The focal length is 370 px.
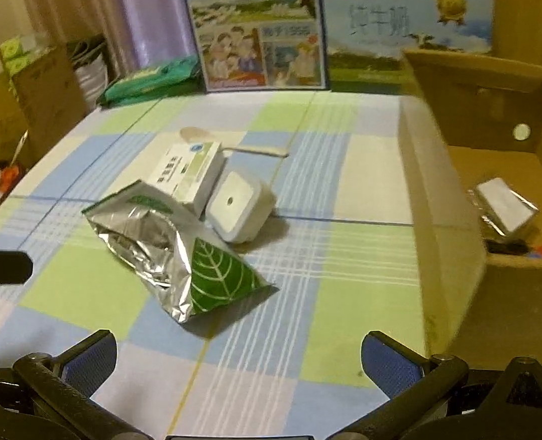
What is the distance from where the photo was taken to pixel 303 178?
0.426 m

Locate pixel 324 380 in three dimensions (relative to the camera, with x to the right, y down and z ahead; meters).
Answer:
(0.039, 0.110, 0.243)

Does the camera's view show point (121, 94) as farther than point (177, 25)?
No

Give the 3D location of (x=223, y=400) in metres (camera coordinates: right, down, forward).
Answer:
(-0.031, 0.125, 0.237)

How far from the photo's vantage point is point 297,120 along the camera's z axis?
53.8 cm

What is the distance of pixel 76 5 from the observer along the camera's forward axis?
144.0 centimetres

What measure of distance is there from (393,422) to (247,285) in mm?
243

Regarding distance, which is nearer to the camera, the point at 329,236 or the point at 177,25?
the point at 329,236

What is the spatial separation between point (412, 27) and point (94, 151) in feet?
1.749

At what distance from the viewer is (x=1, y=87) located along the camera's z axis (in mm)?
949

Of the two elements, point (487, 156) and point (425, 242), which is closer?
point (425, 242)

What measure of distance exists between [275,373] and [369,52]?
19.53 inches

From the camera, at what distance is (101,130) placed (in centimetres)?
60.1

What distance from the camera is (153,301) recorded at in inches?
12.30

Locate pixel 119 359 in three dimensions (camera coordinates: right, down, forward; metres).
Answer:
(-0.119, 0.111, 0.266)

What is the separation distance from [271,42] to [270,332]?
1.558 feet

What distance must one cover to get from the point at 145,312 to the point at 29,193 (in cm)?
33.1

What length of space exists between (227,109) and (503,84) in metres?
0.417

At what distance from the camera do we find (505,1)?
0.515 meters

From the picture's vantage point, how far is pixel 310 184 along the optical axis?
1.372ft

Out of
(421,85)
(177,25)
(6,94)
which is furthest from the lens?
(177,25)

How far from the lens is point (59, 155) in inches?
21.86

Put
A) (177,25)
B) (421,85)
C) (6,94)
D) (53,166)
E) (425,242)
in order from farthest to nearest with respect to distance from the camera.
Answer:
(177,25) → (6,94) → (53,166) → (421,85) → (425,242)
